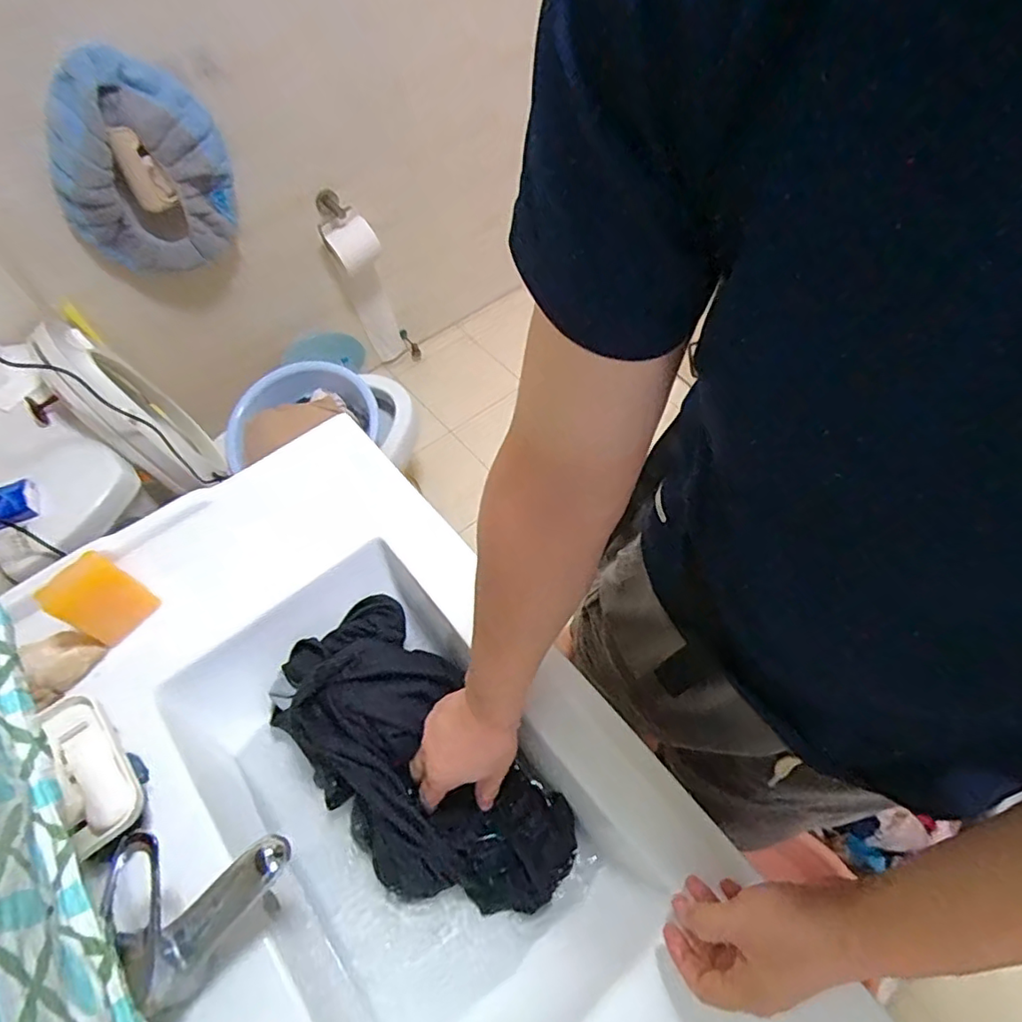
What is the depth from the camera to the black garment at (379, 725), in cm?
62.4
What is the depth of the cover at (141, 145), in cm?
112.2
